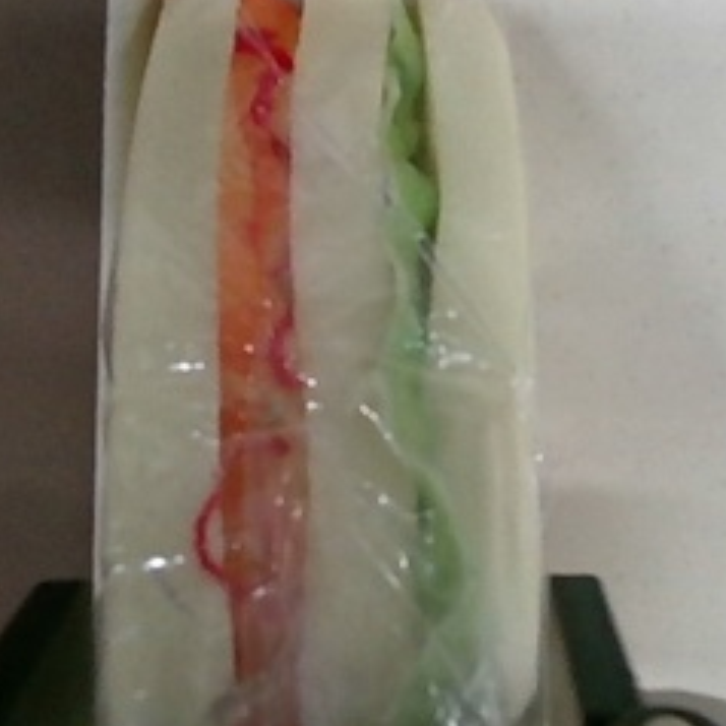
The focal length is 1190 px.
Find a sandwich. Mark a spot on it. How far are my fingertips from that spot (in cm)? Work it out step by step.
Where the fingertips would meet: at (387, 617), depth ≈ 16.3 cm
Sandwich: at (321, 520), depth ≈ 12.6 cm
Forward = object depth − fingertip depth = 12.6 − 16.3 = -3.7 cm
Right of the fingertips ≈ -0.4 cm
Down from the fingertips ≈ -2.2 cm
Straight-line distance = √(forward² + right² + down²) = √((-3.7)² + (-0.4)² + (-2.2)²) = 4.3 cm
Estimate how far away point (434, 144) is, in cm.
15.3
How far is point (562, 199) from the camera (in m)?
0.18
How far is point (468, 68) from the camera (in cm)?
16.2
